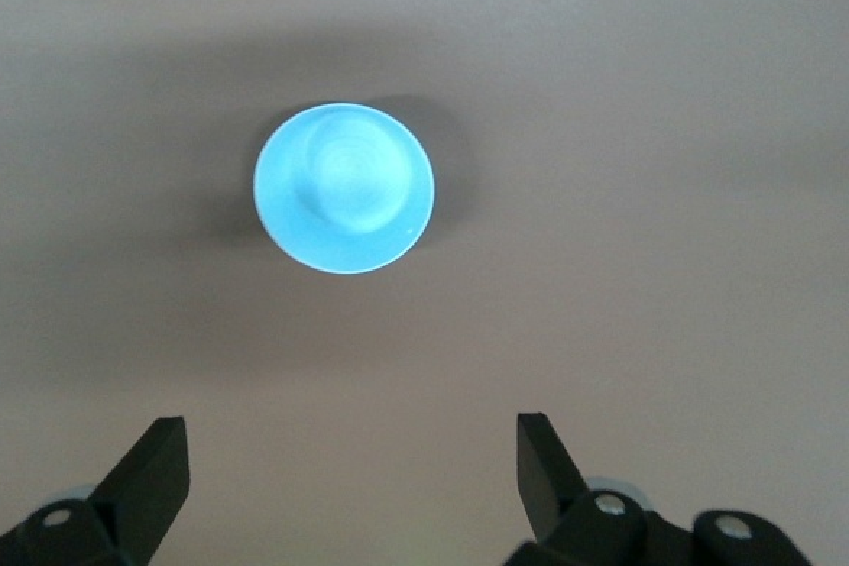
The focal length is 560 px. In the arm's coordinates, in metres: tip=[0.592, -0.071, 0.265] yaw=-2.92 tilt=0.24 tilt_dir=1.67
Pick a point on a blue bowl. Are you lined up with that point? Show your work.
Blue bowl: pixel (343, 174)
Spot straight below the gripper: (382, 175)
Gap right in the picture ~ -0.029 m
Gap up in the picture ~ 0.001 m
Picture right, in the arm's axes = (cos(yaw), sin(yaw)) = (cos(-2.92), sin(-2.92)) = (-0.976, -0.220)
Picture up, in the arm's axes = (-sin(yaw), cos(yaw)) = (0.220, -0.976)
Move = gap right * picture right + gap up * picture up = -0.029 * (-0.976, -0.220) + 0.001 * (0.220, -0.976) = (0.029, 0.005) m
Goal = tip + move = (0.592, -0.071) + (0.029, 0.005) = (0.621, -0.066) m
Distance to move = sqrt(0.029**2 + 0.005**2) = 0.029 m
Lined up (within 0.02 m)? 0.029 >= 0.02, so no
